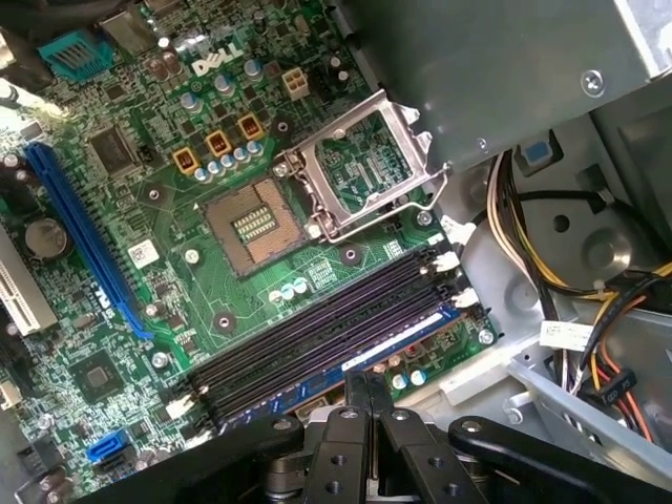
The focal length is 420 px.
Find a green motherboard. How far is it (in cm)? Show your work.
Location: (141, 133)
Edge pixels: (63, 77), (262, 332)
Span in the image = sqrt((262 - 63)^2 + (332 - 77)^2) = 323 px
True span ≈ 16.5 cm
Distance = focal length * true span / span in the image = 420 * 16.5 / 323 = 21.5 cm
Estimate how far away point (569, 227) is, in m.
0.235
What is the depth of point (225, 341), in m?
0.219
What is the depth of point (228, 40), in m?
0.212
